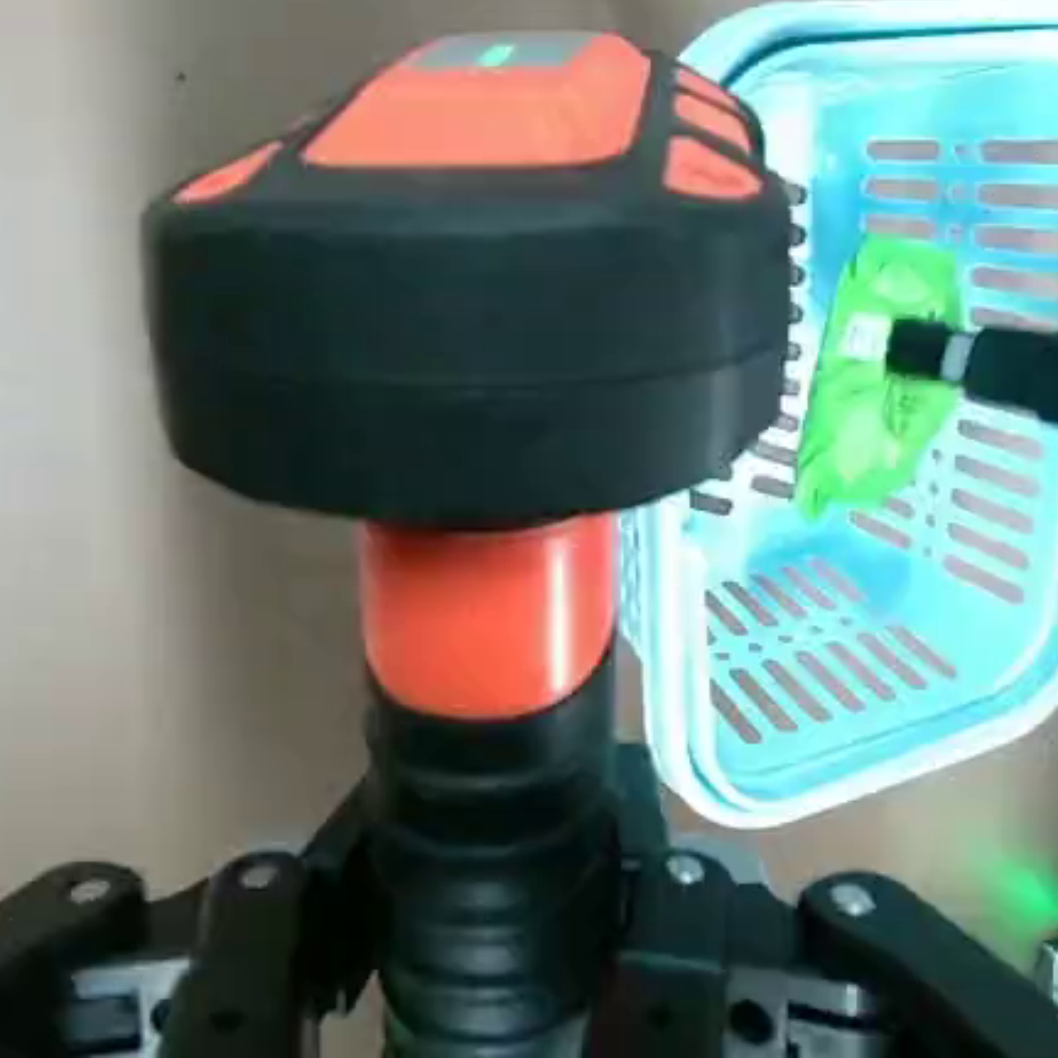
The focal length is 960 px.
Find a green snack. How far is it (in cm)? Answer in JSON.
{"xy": [870, 425], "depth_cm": 42.2}
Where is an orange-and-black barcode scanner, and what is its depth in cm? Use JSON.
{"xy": [472, 315], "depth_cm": 7.7}
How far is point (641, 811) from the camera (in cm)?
12.7
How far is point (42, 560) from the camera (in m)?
0.435
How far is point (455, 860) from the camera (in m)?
0.108
